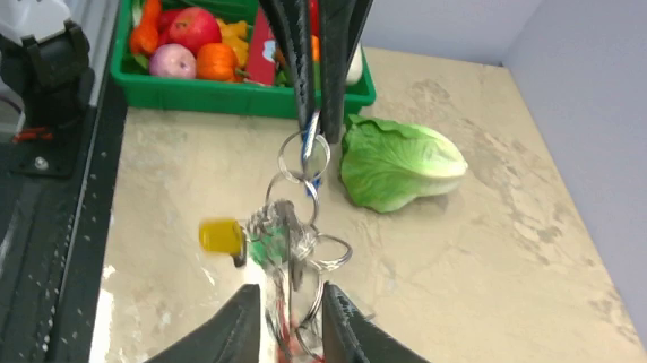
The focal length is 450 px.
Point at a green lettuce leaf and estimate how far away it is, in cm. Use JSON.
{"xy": [394, 164], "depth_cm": 57.8}
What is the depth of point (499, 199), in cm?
69.0
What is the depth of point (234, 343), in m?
0.093
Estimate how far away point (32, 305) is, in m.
0.459
